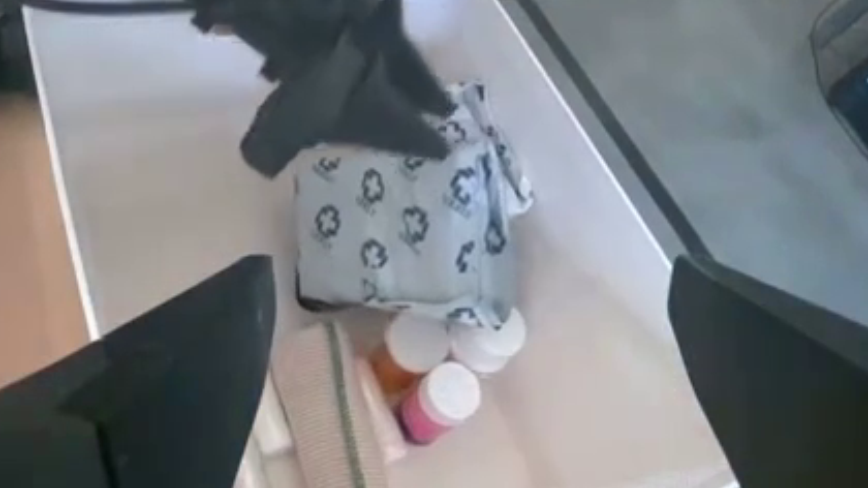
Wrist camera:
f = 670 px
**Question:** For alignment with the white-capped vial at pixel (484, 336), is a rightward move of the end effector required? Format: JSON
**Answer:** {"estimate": true}

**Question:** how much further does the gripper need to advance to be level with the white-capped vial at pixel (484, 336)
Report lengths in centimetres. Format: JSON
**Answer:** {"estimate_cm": 30.2}

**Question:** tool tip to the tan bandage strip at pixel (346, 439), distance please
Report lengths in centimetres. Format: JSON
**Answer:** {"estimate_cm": 37.5}

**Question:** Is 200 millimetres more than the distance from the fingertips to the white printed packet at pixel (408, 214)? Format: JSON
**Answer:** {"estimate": false}

